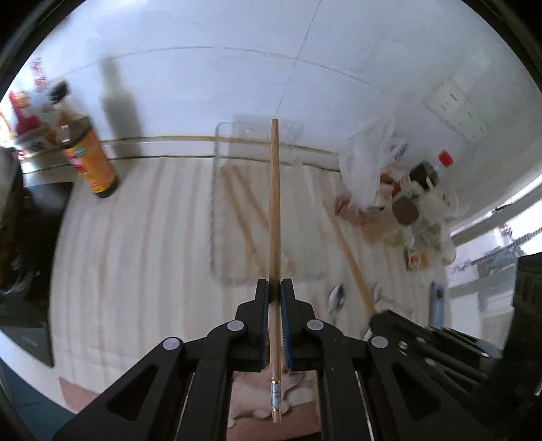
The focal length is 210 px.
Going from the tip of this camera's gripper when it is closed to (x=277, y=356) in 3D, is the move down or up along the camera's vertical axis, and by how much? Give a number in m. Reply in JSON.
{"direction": "down", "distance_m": 0.048}

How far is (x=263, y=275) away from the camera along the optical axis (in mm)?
329

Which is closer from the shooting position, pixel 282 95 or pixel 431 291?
pixel 282 95

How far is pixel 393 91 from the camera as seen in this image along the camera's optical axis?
249mm

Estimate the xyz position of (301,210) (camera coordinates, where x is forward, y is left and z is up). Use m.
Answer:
(0.391, -0.059, 0.039)

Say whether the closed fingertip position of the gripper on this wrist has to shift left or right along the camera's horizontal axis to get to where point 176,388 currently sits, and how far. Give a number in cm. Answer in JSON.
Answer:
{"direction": "left", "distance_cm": 3.2}

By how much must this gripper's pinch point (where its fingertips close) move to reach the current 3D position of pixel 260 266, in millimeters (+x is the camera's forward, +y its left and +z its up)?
(203, 16, -23)

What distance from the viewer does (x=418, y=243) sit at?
1.413 feet

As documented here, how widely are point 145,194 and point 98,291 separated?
19.5 cm

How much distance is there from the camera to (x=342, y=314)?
334mm

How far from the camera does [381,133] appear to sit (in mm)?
310

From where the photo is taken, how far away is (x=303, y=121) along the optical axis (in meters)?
0.34

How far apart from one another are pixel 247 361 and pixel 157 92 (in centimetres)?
36.7

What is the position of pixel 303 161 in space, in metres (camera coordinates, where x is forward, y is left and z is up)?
(0.422, -0.071, 0.148)

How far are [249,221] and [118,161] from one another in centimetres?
31.3

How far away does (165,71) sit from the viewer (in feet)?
0.69

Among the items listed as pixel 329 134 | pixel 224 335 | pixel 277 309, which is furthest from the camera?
pixel 329 134

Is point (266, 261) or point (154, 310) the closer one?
point (154, 310)

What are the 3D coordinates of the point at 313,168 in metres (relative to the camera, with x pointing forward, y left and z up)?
(0.437, -0.096, 0.138)

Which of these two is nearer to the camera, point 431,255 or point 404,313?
point 404,313

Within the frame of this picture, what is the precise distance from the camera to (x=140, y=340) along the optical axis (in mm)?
238

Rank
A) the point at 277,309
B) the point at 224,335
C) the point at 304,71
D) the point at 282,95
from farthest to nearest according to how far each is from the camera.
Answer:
1. the point at 282,95
2. the point at 304,71
3. the point at 277,309
4. the point at 224,335

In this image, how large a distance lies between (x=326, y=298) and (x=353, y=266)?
3.42 inches

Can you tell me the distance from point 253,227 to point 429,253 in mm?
476

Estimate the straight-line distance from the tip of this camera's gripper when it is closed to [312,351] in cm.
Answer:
6.5

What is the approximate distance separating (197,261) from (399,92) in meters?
0.45

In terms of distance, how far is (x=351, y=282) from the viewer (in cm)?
36.2
